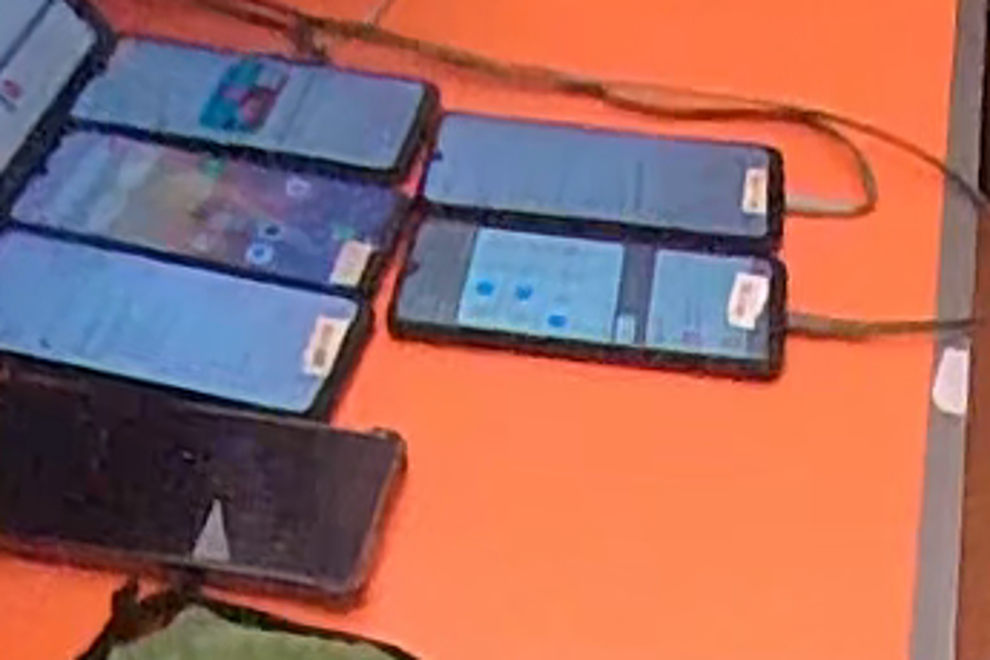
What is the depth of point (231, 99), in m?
0.747
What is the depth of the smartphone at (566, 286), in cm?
67.7
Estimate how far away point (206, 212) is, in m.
0.694
